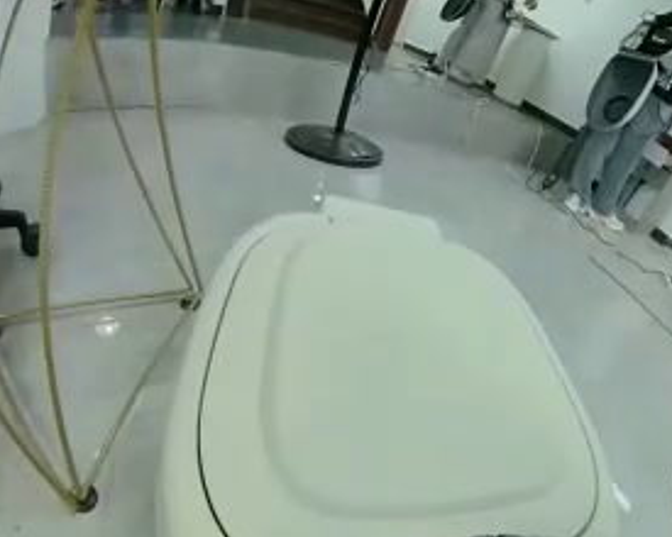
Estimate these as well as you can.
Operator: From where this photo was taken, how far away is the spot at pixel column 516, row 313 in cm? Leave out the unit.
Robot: 23.6
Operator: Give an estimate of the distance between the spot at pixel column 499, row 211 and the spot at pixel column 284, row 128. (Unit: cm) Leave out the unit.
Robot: 101.9
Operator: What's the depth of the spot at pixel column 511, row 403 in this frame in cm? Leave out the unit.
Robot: 16.5
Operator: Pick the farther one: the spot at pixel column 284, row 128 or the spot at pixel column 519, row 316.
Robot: spot at pixel column 284, row 128
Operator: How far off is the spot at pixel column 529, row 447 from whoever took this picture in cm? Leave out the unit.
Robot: 14.3
